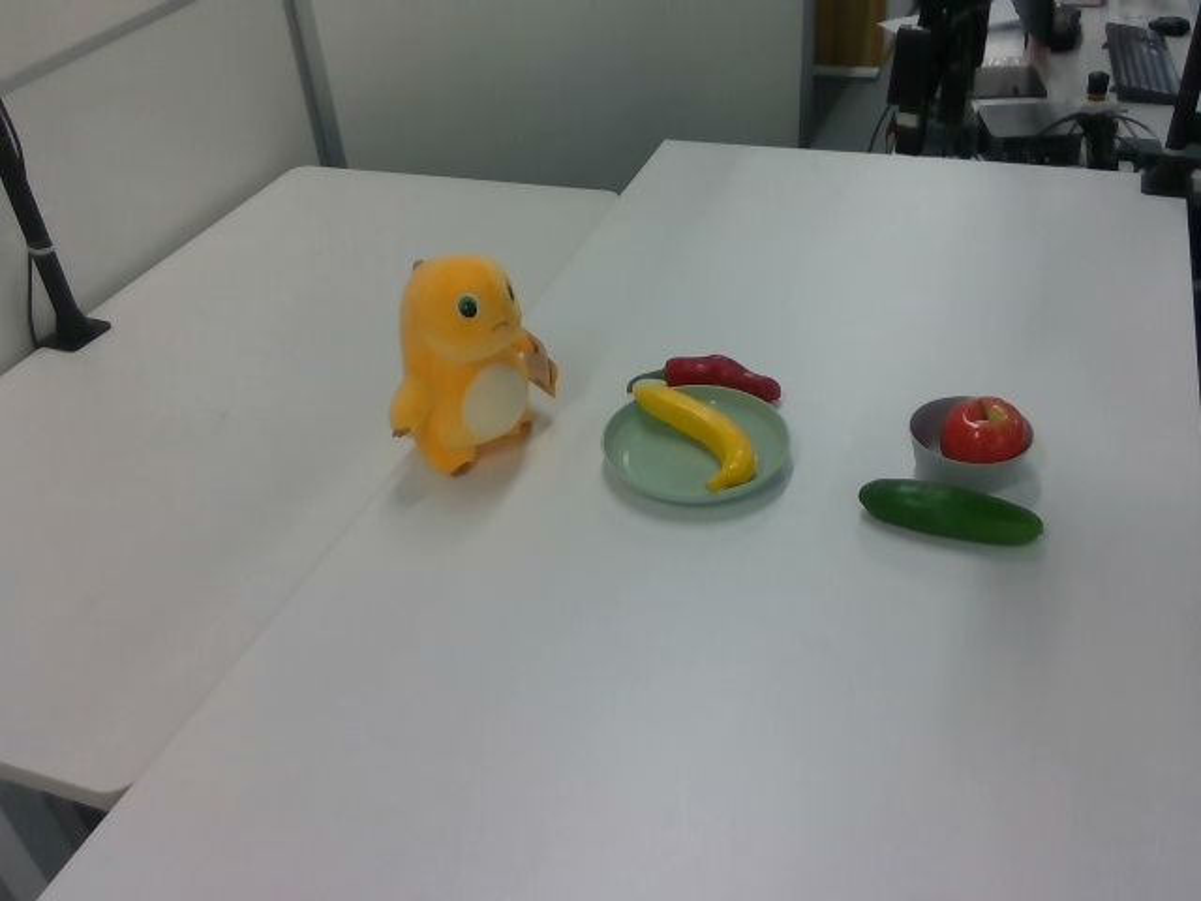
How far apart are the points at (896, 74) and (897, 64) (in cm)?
0.7
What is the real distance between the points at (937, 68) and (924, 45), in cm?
5.2
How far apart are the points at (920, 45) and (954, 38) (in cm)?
5.0
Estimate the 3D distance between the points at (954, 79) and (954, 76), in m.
0.003
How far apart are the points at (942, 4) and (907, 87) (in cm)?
6.6
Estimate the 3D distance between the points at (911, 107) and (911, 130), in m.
0.027
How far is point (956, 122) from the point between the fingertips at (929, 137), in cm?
4.4
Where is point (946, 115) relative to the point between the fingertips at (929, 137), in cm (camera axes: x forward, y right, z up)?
2.6, 2.2, 2.7
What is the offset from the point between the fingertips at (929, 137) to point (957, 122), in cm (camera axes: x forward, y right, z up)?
2.4, 3.1, 2.0
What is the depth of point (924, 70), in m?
0.881
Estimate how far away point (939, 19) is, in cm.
88.9
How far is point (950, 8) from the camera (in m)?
0.882
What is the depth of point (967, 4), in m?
0.880
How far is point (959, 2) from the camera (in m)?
0.879
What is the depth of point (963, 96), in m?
0.986
